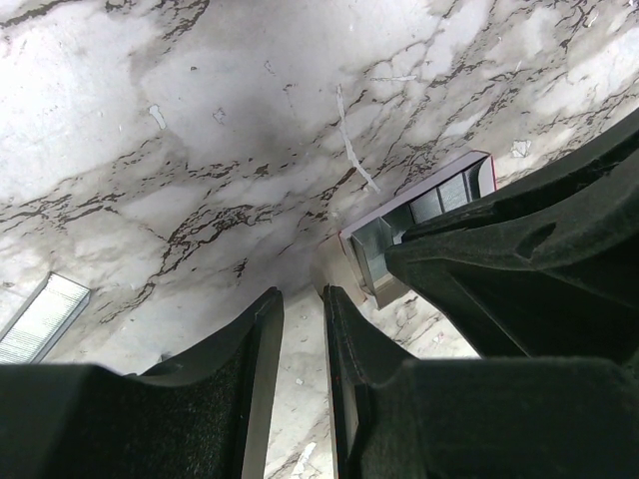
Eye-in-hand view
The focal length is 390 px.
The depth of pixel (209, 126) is 4.6 inches.
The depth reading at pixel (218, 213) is 5.0 inches.
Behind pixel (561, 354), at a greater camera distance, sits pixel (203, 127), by 0.9 inches.
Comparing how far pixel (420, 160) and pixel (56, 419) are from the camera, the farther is pixel (420, 160).
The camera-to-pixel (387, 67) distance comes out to 5.1 inches.
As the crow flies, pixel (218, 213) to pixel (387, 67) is 2.9 inches.
